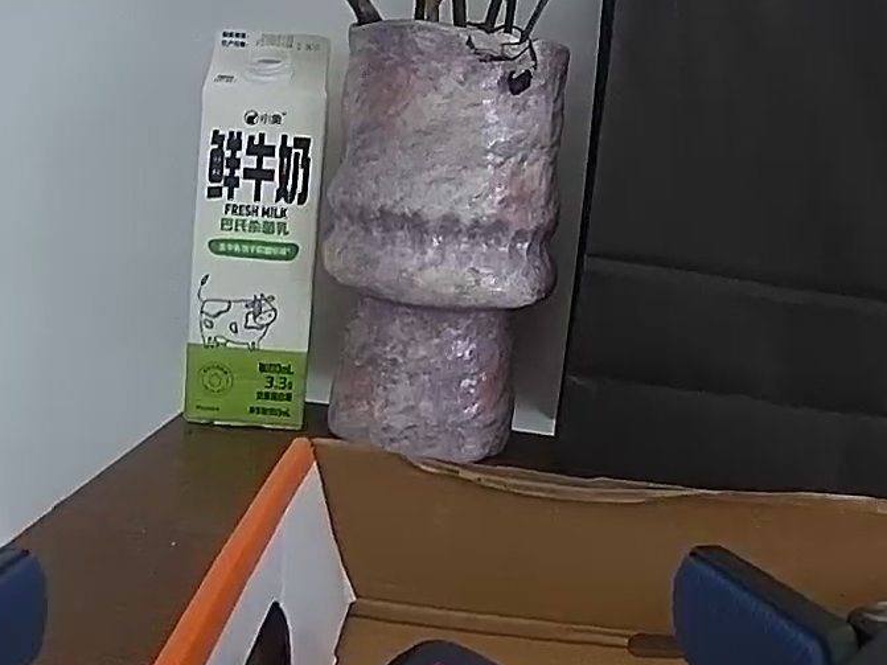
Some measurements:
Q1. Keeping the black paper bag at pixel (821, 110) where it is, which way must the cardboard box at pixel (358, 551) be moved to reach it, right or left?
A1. Right

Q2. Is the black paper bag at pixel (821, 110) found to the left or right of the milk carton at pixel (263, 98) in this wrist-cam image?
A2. Right

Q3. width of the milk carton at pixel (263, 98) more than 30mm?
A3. Yep

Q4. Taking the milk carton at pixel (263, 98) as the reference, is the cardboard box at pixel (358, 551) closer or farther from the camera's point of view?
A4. Closer

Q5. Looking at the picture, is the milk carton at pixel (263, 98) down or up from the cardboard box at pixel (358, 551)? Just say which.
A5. Up

